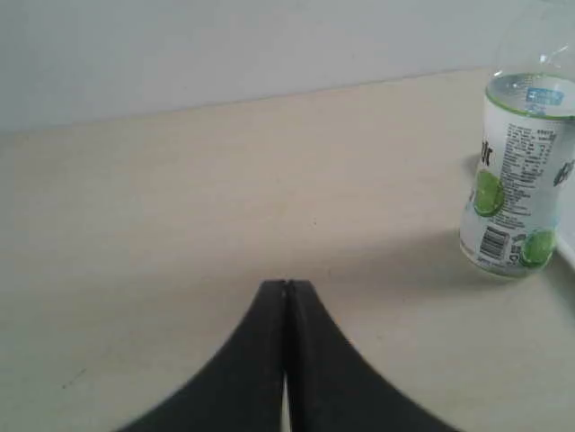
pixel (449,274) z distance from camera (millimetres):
367
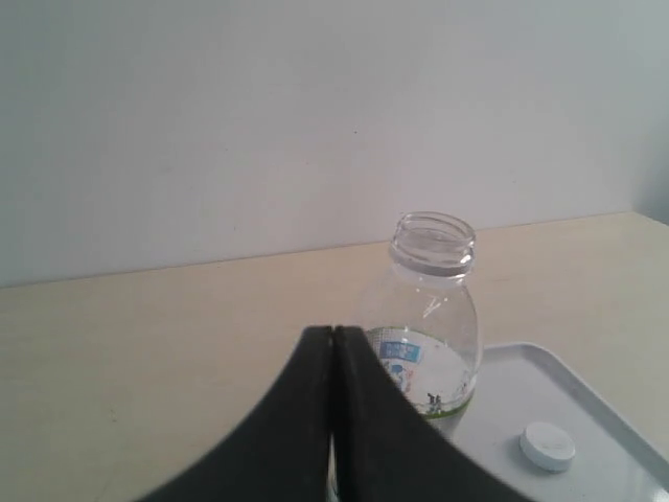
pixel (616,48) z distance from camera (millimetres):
724
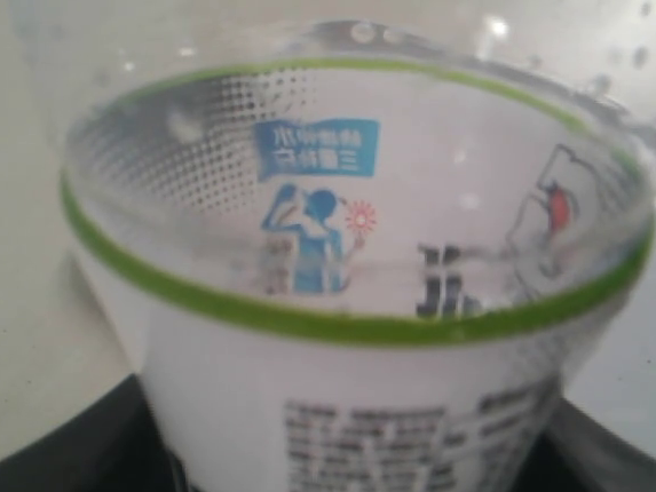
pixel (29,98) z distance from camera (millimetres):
323
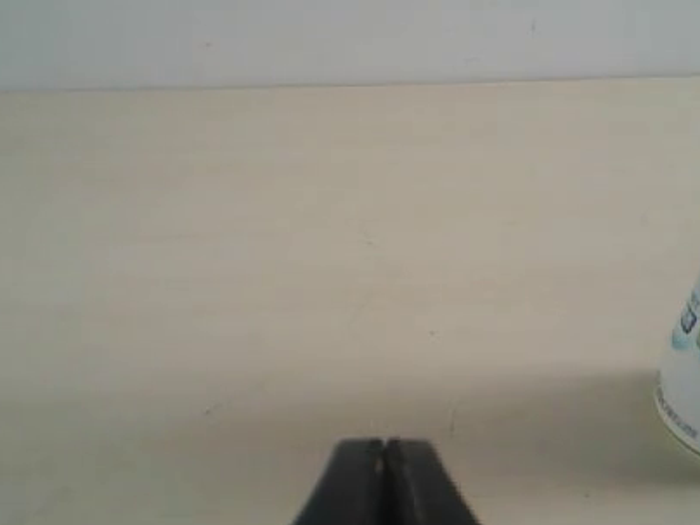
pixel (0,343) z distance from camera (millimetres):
423
